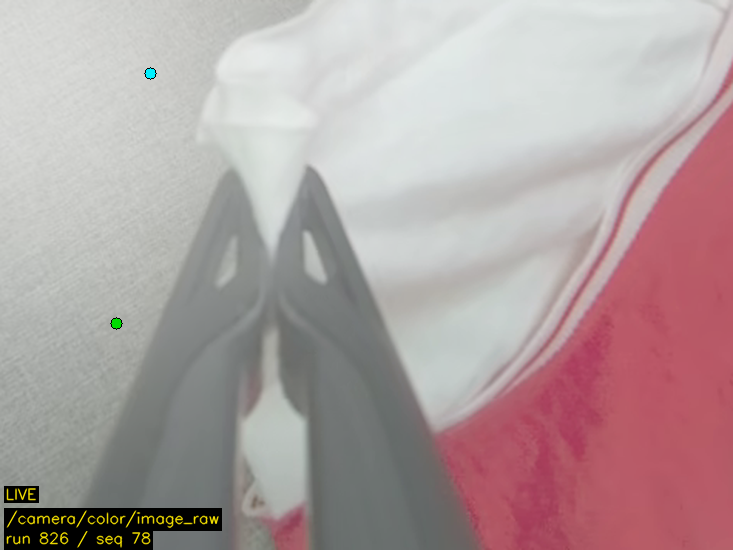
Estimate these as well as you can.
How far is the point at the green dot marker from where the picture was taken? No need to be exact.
19 centimetres

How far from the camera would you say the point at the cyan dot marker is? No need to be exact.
21 centimetres

